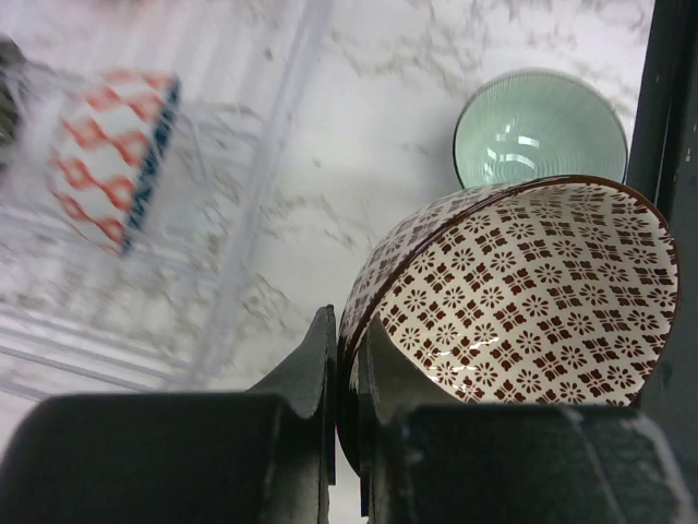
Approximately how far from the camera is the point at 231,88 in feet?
1.139

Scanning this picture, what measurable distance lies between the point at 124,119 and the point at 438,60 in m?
0.247

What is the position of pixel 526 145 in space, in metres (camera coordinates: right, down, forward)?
(0.124, -0.086, 0.309)

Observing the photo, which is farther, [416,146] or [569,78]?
[416,146]

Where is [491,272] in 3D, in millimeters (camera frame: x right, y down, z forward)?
(52, 3, 162)

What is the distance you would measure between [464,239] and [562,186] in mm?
47

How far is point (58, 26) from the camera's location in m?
0.360

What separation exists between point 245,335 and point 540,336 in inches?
8.63

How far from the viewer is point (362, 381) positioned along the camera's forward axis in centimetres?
8.5

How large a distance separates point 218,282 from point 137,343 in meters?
0.076

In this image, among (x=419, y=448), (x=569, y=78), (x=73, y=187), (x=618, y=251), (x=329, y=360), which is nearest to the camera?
(x=419, y=448)

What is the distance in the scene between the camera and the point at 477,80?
343 mm

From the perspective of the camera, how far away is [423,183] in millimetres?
332

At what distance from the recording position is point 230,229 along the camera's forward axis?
1.087 feet

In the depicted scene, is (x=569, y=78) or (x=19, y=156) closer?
(x=569, y=78)

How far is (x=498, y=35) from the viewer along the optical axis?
0.348 metres

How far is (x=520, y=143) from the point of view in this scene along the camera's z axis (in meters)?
0.309

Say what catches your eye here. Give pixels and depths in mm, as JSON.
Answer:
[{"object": "bowl", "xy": [514, 295], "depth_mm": 165}]
